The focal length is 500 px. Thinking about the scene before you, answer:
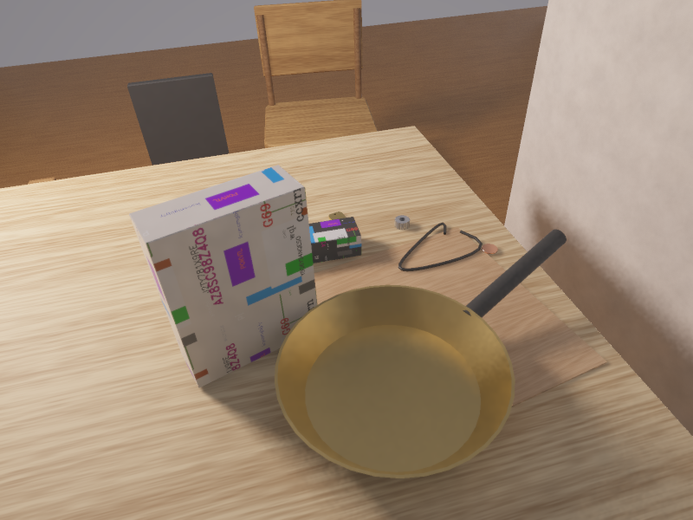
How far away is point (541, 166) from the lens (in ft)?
3.622

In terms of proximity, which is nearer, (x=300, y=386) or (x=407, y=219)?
(x=300, y=386)

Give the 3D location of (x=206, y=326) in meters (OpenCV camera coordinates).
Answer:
(-0.142, 0.067, 0.505)

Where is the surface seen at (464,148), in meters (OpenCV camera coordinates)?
(0.657, -0.619, 2.761)

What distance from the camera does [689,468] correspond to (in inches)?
18.05

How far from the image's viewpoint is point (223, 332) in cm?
52.3

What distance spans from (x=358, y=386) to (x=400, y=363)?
2.24 inches

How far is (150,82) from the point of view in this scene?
6.267ft

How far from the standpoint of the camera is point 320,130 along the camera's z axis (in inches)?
76.39

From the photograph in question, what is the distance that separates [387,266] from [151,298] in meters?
0.324

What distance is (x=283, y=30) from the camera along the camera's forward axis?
198.2cm

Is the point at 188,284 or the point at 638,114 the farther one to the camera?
the point at 638,114

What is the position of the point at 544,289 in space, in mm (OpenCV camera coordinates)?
(260, 38, 651)

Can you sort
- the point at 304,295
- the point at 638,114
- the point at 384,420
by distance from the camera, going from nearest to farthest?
the point at 384,420
the point at 304,295
the point at 638,114

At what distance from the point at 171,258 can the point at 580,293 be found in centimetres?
89.9

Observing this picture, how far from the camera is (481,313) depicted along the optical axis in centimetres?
56.3

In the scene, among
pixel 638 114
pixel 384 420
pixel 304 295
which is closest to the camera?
pixel 384 420

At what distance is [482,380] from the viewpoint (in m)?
0.527

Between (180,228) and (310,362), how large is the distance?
0.216m

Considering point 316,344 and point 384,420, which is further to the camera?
point 316,344

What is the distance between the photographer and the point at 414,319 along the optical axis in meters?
0.597

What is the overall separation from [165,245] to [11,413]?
28.8cm

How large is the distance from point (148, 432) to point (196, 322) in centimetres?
12.7
